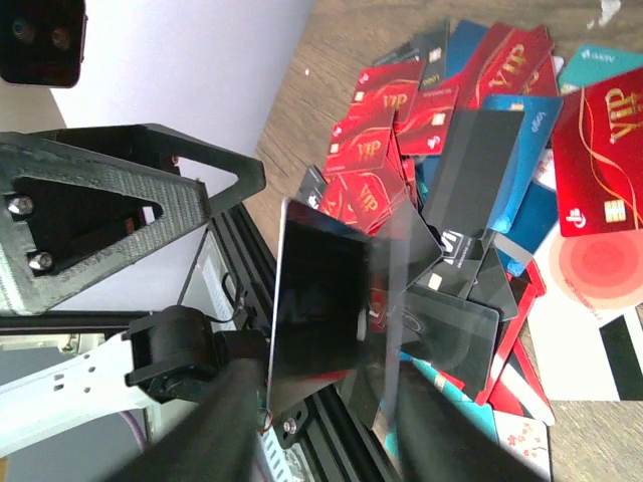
- A list of the two items meant to run from right to left was accidentally written left to right. Which item heads that mistaken list, the glossy black card @ [449, 330] or the blue card @ [593, 64]?
- the glossy black card
- Which direction should the blue card @ [593, 64] be nudged, right or left, to bring it sideways toward the glossy black card @ [449, 330] in the picture?
- left
